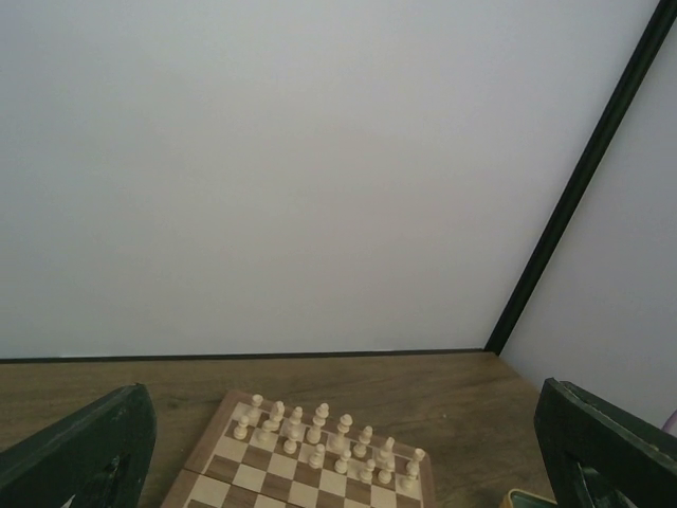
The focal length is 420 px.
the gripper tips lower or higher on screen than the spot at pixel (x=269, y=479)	higher
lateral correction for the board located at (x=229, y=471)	left
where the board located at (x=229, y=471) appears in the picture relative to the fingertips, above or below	below
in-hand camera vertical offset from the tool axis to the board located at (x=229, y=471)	down by 32.6 centimeters
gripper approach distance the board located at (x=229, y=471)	23.5 centimeters
